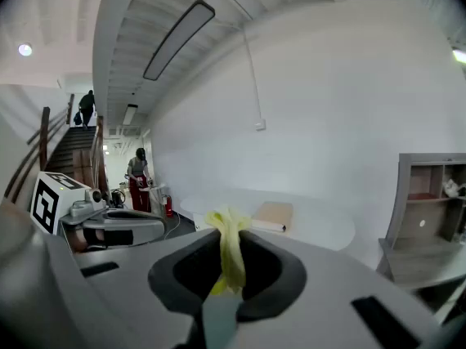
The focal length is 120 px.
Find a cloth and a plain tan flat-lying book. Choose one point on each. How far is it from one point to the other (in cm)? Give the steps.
Cloth: at (139, 198), depth ≈ 228.5 cm
Plain tan flat-lying book: at (274, 216), depth ≈ 53.3 cm
Gap across the image ≈ 227.5 cm
Depth gap = 228.5 − 53.3 = 175.2 cm
Total distance = √(gap across the image² + depth gap²) = √(227.5² + 175.2²) = 287.1 cm
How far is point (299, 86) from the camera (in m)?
0.759
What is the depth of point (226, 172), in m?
1.321
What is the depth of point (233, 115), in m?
1.178
